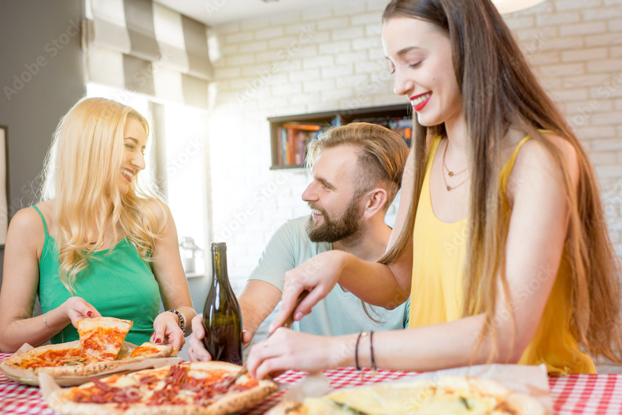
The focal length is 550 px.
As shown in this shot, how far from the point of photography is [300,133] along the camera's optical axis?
4.40 metres

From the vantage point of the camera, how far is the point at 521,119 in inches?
39.6

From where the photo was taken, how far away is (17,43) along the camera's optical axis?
10.2 ft

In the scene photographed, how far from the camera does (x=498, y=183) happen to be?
3.21ft

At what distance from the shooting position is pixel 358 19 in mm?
4258

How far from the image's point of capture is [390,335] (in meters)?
0.89

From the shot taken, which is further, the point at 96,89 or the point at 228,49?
the point at 228,49

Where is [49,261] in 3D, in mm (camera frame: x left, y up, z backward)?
(858, -177, -1804)

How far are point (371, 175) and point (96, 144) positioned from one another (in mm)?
996

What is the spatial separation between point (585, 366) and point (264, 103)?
378cm

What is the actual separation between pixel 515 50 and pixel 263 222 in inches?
140

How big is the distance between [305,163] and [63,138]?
2422 millimetres

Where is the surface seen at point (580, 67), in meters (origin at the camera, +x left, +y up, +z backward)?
(-1.78, 0.92, -3.58)

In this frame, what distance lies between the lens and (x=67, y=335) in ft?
5.95

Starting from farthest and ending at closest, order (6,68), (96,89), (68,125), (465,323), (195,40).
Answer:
(195,40)
(96,89)
(6,68)
(68,125)
(465,323)

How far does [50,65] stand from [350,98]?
6.90 ft

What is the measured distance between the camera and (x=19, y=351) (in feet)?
4.10

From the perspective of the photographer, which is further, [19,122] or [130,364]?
[19,122]

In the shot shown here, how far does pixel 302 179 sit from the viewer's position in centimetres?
438

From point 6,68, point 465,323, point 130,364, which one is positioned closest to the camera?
point 465,323

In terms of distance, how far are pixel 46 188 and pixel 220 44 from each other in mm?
3006

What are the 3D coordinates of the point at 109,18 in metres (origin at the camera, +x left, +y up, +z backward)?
(1.34, 1.26, -3.66)
